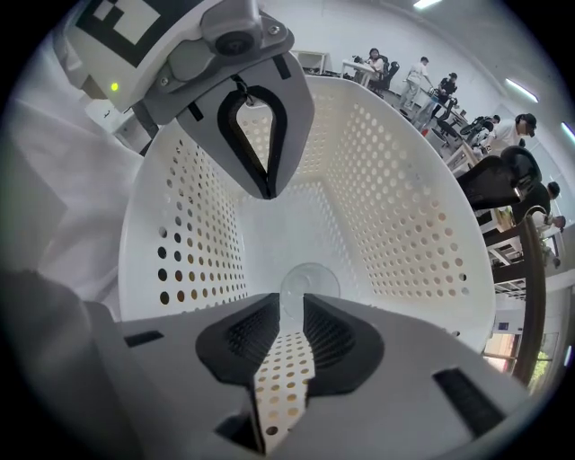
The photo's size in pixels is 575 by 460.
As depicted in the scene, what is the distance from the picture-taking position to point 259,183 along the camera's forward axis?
10.4 cm

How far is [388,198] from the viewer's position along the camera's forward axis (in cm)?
17.0

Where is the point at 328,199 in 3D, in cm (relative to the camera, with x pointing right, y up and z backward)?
(9.0, 7.1, -32.6)

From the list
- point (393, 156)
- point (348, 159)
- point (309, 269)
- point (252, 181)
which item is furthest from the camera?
point (309, 269)

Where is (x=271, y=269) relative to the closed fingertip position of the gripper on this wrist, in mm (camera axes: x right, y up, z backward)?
(-34, -34, -163)

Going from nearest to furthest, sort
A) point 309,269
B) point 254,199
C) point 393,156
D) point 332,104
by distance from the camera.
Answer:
point 393,156 → point 332,104 → point 309,269 → point 254,199

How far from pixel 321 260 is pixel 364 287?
11.2 cm

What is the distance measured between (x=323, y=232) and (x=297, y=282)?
0.12 m

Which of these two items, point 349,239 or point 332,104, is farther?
point 349,239

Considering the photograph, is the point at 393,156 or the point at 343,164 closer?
the point at 393,156

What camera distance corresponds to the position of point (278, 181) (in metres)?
0.11

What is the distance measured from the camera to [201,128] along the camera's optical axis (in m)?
0.07

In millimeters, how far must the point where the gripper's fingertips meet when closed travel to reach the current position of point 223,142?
121

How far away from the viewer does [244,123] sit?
0.593 feet

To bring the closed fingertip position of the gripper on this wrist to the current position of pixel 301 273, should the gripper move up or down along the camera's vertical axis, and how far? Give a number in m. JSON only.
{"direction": "down", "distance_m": 0.041}

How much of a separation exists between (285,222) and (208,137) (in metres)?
0.24

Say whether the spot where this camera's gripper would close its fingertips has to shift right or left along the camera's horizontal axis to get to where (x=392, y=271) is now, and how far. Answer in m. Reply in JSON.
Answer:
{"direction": "right", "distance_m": 0.171}

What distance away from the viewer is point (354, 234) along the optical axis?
0.910ft

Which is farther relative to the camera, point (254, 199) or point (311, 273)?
point (254, 199)

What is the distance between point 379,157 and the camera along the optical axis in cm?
16.4

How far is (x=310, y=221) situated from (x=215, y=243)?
20.3 centimetres

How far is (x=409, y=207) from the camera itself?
0.459 ft

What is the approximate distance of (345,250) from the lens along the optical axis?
0.29 m

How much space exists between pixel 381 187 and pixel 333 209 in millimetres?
145

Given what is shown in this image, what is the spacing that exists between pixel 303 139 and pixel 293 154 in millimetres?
13

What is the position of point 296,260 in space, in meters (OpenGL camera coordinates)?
(0.009, -0.069, -0.280)

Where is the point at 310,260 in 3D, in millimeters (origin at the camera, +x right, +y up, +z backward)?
(39, -71, -282)
